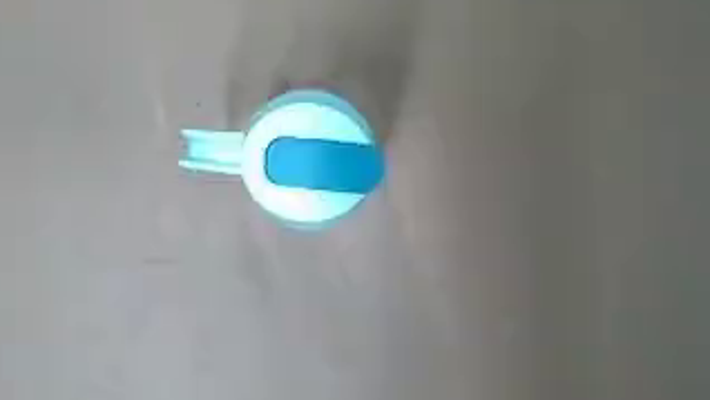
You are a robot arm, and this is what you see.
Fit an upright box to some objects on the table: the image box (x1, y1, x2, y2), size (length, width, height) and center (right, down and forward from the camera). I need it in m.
1. light blue plastic cup: [179, 89, 384, 228]; [0.095, 0.061, 0.194]; [-0.040, -0.021, 0.491] m

